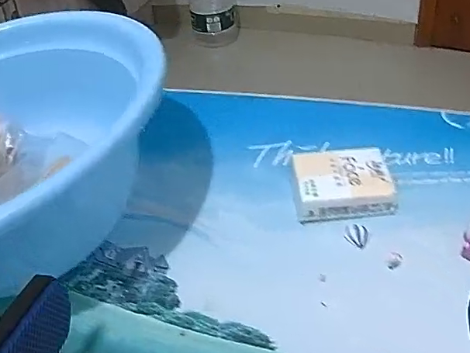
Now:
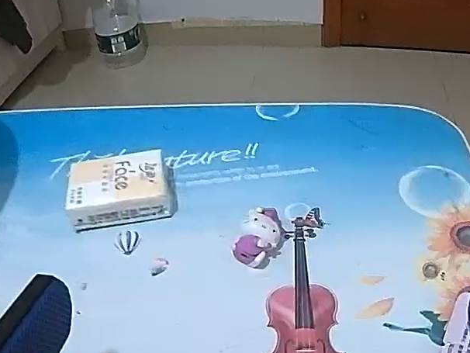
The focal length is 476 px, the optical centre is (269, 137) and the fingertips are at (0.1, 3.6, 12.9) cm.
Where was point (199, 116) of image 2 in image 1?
[385, 117]
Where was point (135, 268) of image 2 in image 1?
[371, 261]
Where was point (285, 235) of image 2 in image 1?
out of view
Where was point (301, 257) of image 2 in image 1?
out of view
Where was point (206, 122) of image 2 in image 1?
[396, 123]
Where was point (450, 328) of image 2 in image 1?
out of view
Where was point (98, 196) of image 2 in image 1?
[333, 190]
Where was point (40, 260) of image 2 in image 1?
[269, 250]
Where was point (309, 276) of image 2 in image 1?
out of view
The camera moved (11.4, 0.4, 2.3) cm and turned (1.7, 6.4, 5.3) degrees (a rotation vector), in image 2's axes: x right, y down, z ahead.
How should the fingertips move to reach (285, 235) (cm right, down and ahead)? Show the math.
Match in image 1: out of view, so can't triangulate
Estimated depth ≈ 27.7 cm
Right of the camera = (x - centre x) · depth / focal length = (285 - 269) · 27.7 / 476 = 0.9 cm
Down from the camera = (y - centre y) · depth / focal length = (235 - 137) · 27.7 / 476 = 5.7 cm
Offset = (right, down, depth) - fingertips = (0.9, 5.7, 27.7) - (0.1, 3.6, 12.9) = (0.8, 2.1, 14.8) cm
If I closed now, would that point be between the fingertips? no
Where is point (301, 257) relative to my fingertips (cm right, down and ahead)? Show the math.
Match in image 1: out of view, so can't triangulate
Estimated depth ≈ 26.2 cm
Right of the camera = (x - centre x) · depth / focal length = (301 - 269) · 26.2 / 476 = 1.8 cm
Down from the camera = (y - centre y) · depth / focal length = (257 - 137) · 26.2 / 476 = 6.6 cm
Offset = (right, down, depth) - fingertips = (1.8, 6.6, 26.2) - (0.1, 3.6, 12.9) = (1.7, 3.0, 13.3) cm
If I closed now, would that point be between the fingertips? no
